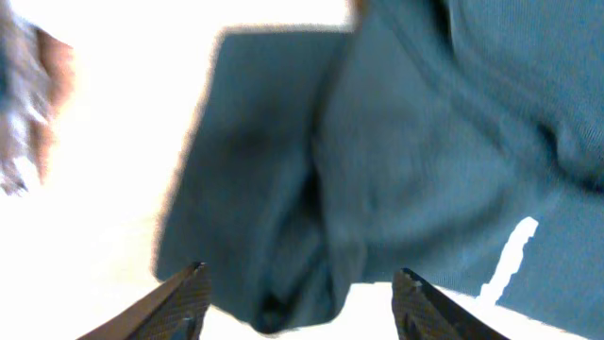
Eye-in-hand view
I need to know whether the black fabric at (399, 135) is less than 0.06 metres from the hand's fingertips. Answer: No.
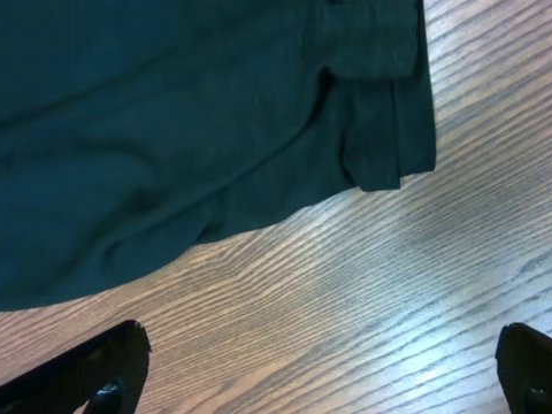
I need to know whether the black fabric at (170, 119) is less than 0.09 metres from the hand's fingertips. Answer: No.
